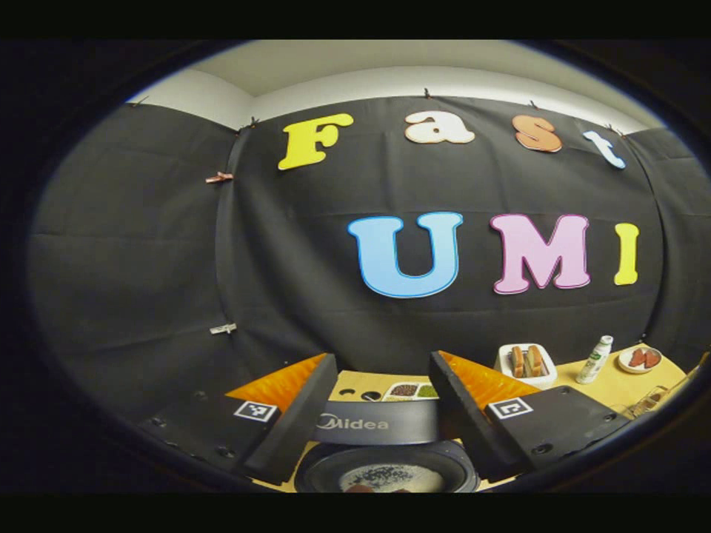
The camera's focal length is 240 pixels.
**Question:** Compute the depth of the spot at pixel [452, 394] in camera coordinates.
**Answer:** 0.092 metres

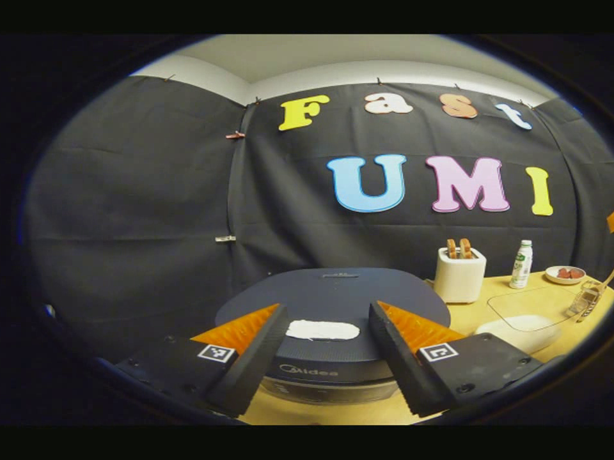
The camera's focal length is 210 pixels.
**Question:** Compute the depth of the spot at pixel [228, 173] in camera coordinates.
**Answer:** 1.016 metres

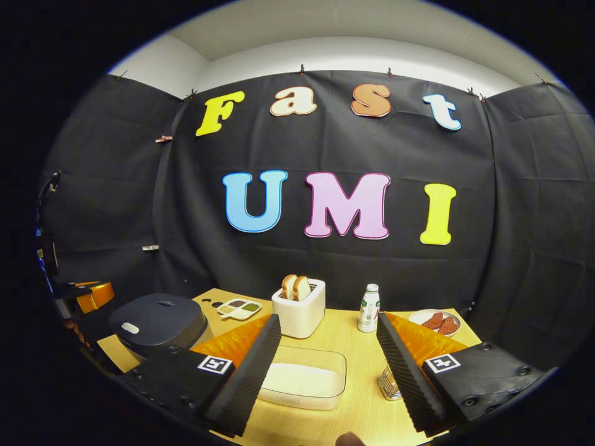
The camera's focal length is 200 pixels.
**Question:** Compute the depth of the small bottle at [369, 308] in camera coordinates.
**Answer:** 0.556 metres

